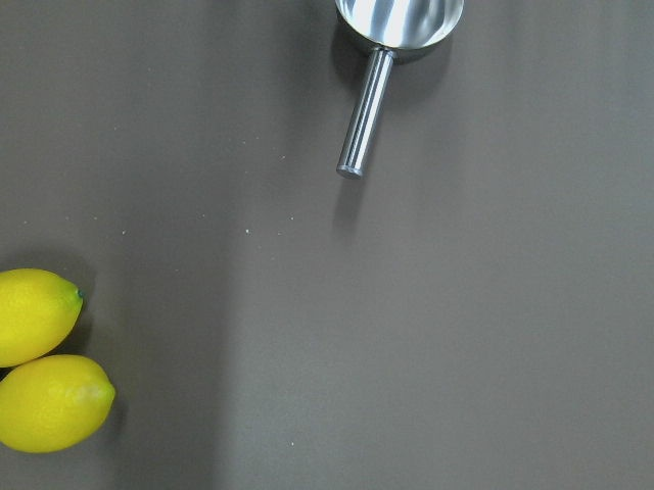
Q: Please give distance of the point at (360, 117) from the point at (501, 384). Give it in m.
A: Approximately 0.243 metres
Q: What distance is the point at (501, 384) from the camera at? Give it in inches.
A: Approximately 15.3 inches
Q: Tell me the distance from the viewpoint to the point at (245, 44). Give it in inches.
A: Approximately 14.9 inches
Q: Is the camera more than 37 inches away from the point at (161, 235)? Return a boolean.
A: False
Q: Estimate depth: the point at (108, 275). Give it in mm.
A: Approximately 376 millimetres
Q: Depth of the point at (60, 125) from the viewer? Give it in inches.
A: Approximately 14.7 inches
